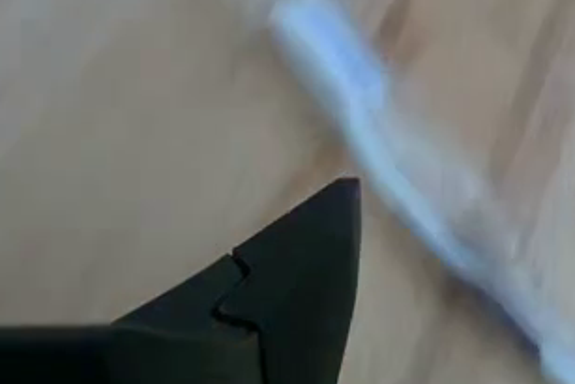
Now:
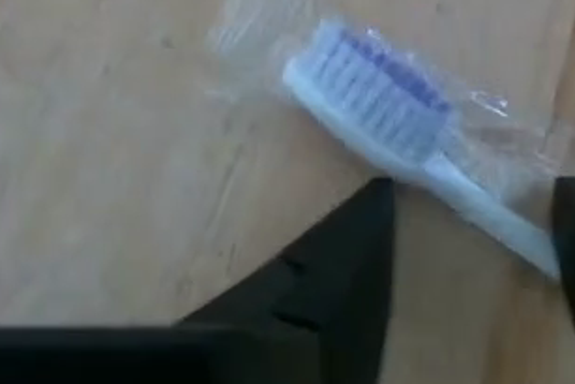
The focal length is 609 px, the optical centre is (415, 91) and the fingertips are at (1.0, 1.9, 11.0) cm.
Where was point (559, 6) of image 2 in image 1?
[376, 3]
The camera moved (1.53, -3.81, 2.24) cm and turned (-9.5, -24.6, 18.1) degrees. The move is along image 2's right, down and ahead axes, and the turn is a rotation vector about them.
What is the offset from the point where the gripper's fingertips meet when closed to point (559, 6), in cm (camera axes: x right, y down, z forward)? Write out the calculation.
Same point in image 1: (376, 3)
Lens distortion: small
With the camera's turn undone = (376, 3) rotated by (9.5, 24.6, -18.1) degrees = (601, -138)
Shift in y = -138 - 6 = -144 px
Pixels from centre = -138 - 91 = -229 px
Depth = (focal length · move down - pixels from centre · move ahead) / shift = (609 · (-3.81) - (-229) · 2.24) / (-144) = (-2320.29 - (-512.96)) / (-144) = -1807.33 / (-144) = 12.6 cm
Right of the camera = (x - centre x) · depth / focal length = (559 - 415) · 12.6 / 609 = 3.0 cm
Down from the camera = (y - centre y) · depth / focal length = (6 - 91) · 12.6 / 609 = -1.8 cm
From the fingertips = (right, down, depth) - fingertips = (3.0, -1.8, 12.6) - (1.0, 1.9, 11.0) = (2.0, -3.7, 1.6) cm
Would the fingertips close on that exact spot? no
